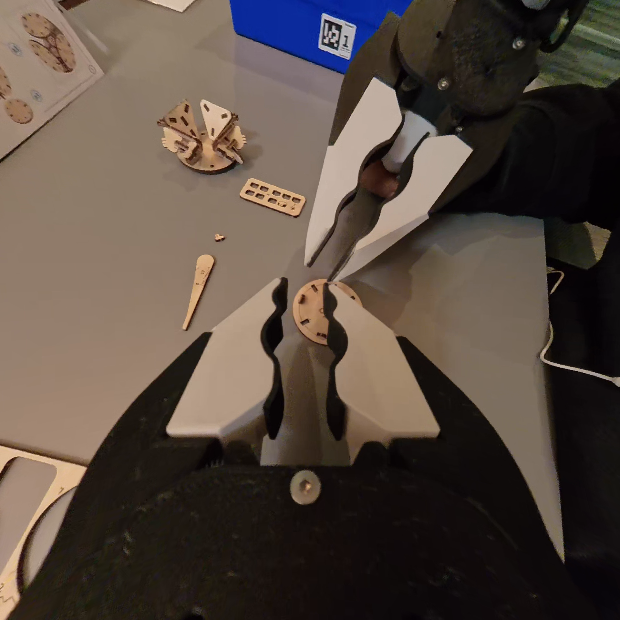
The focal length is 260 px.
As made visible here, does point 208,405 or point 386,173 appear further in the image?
point 386,173

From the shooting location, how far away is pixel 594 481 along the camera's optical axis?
5.97 inches

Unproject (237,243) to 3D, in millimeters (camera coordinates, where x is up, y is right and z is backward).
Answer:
(53, -58, -207)

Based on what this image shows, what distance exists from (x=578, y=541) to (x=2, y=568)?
29.5 centimetres

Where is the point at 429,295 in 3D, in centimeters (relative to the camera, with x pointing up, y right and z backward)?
(1.1, 9.7, -21.2)

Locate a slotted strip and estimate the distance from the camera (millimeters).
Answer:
(272, 201), 229 millimeters

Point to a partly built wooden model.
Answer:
[201,140]

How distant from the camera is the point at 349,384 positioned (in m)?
0.076

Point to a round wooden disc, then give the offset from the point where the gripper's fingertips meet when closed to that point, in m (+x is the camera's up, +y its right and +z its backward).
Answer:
(310, 312), offset (-0.016, 0.001, -0.038)

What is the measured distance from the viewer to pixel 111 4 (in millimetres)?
319

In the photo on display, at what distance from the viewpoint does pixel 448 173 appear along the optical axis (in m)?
0.141

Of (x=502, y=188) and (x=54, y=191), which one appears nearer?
(x=54, y=191)

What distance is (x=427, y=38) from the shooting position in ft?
0.427

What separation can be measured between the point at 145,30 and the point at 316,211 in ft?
1.232

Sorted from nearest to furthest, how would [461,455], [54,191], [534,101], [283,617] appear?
[283,617], [461,455], [54,191], [534,101]

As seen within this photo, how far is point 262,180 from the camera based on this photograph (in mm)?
237

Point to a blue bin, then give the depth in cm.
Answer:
[285, 31], 31.1 cm

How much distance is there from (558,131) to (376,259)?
0.621 feet

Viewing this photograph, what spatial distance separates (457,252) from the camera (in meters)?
0.235

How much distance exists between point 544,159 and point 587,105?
0.056 m

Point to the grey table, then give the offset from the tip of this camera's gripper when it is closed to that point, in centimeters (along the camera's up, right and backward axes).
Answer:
[99,268], offset (1.5, -14.7, -2.9)

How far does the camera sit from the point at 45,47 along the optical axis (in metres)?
0.221

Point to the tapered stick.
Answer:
[199, 289]
